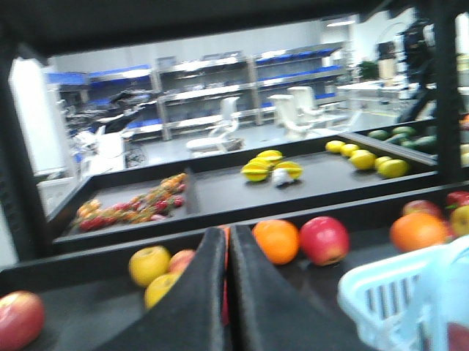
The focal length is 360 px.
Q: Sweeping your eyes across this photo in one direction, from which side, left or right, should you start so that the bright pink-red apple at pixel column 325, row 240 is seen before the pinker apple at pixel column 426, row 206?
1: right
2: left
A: 2
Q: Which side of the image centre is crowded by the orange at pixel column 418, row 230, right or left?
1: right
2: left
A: 1
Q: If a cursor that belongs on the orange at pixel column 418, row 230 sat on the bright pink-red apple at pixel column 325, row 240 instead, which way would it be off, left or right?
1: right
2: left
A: 2
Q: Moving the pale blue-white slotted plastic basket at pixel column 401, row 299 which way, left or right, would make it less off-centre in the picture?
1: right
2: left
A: 2
